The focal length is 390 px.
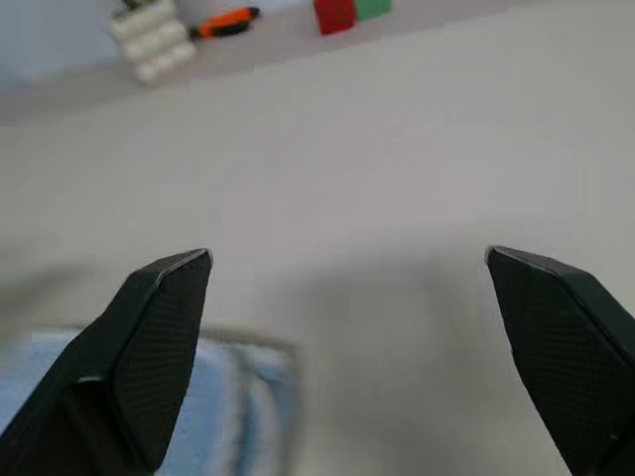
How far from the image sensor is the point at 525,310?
0.272 ft

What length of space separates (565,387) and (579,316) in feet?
0.05

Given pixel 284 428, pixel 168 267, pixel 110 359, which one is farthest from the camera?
pixel 284 428

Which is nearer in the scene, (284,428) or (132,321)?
(132,321)

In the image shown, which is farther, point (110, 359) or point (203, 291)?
point (203, 291)

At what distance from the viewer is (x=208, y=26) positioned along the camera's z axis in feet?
1.88

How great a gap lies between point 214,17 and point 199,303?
0.60 metres

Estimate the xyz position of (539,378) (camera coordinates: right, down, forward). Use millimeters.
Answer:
(44, 28, 77)

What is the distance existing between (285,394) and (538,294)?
0.11 m

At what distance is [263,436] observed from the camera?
0.14m

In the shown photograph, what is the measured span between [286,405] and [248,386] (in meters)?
0.02

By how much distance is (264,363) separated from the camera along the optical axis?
0.16m

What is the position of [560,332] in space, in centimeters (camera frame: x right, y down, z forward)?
(4.4, 1.7, 7.0)

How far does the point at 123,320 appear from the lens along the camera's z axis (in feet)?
0.21

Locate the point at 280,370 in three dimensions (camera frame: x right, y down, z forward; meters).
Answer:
(-0.014, 0.055, 0.160)

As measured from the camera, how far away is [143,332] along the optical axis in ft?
0.21

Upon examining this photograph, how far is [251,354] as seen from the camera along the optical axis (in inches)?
6.69

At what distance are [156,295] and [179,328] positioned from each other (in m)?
0.01

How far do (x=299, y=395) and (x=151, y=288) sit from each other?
0.10 meters

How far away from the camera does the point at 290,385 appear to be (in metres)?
0.16

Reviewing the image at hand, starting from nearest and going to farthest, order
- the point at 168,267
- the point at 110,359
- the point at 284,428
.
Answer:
the point at 110,359 < the point at 168,267 < the point at 284,428

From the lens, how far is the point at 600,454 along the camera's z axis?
2.41 inches

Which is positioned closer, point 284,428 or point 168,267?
point 168,267
